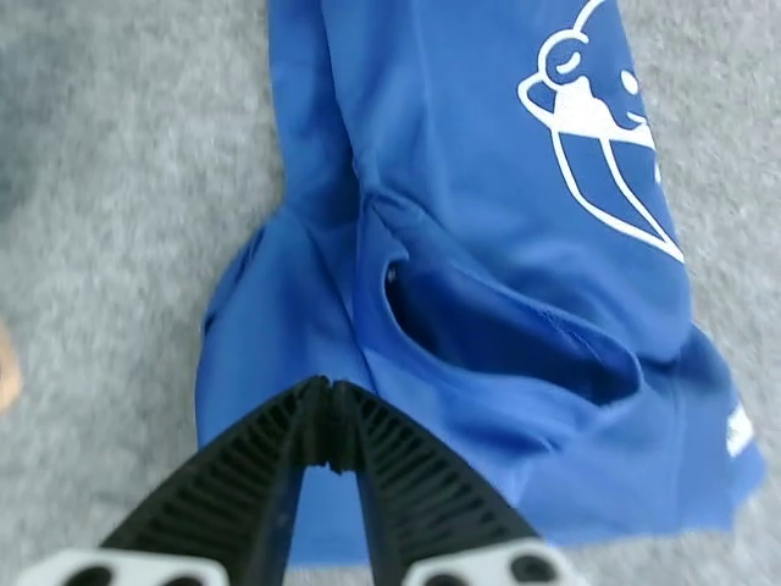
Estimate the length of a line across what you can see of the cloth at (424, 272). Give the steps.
Actual span ~ 18.3 cm
Opposite edges: (227, 272), (685, 272)
Span in pixels = 685 - 227 = 458 px
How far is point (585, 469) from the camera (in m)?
0.201
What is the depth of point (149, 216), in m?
0.207
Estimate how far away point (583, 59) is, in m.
0.258
